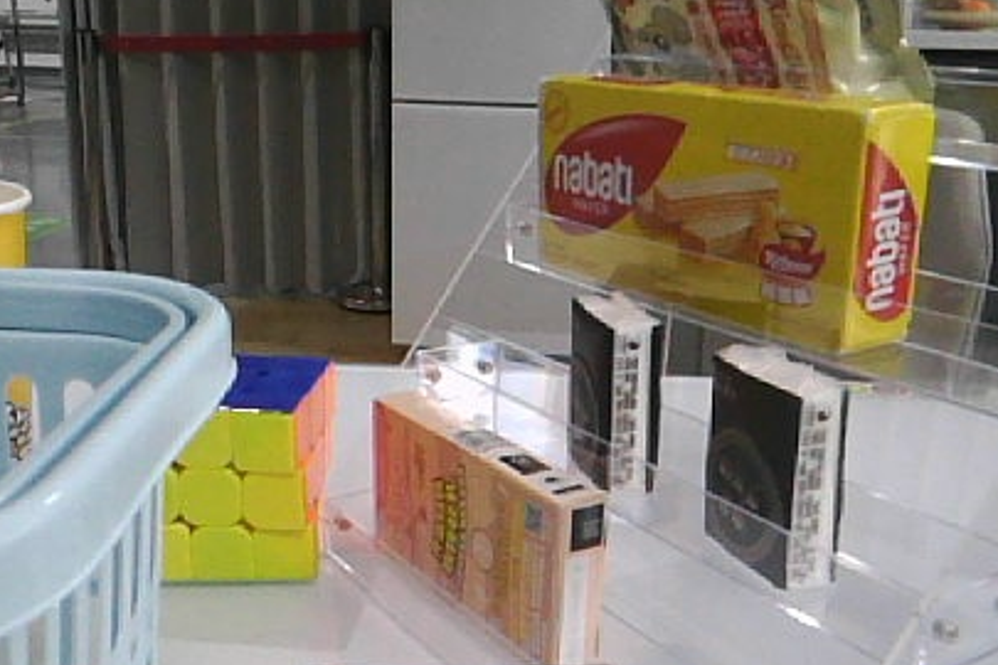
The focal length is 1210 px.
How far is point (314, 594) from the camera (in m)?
0.580
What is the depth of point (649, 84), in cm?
51.9
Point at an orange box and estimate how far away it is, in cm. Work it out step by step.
Location: (755, 208)
Edges: (720, 317), (739, 89)
Span in the image = sqrt((739 - 720)^2 + (317 - 89)^2) = 229 px
Actual span: about 9.1 cm
Depth = focal length * actual span / span in the image = 1210 * 9.1 / 229 = 48.1 cm
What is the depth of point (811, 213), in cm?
45.3
